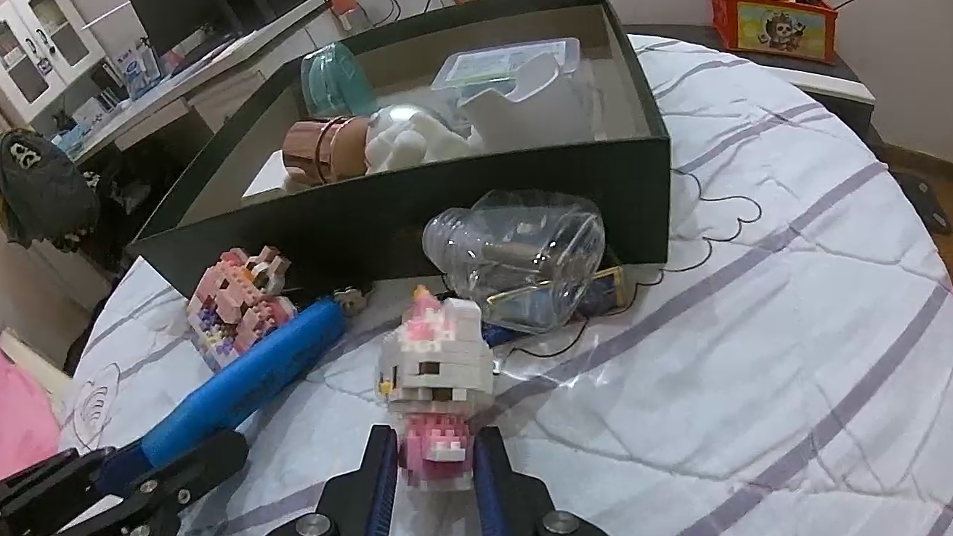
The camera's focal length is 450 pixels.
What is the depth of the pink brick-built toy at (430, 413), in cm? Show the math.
Actual size ≈ 5.3 cm
Edges: (420, 487), (447, 300)
Size in pixels = √((447 - 420)² + (487 - 300)²) = 189 px
Depth = focal length × actual size / size in pixels = 450 × 5.3 / 189 = 12.6 cm
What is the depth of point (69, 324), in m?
1.866
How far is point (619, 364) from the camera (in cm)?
13.8
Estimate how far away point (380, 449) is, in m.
0.108
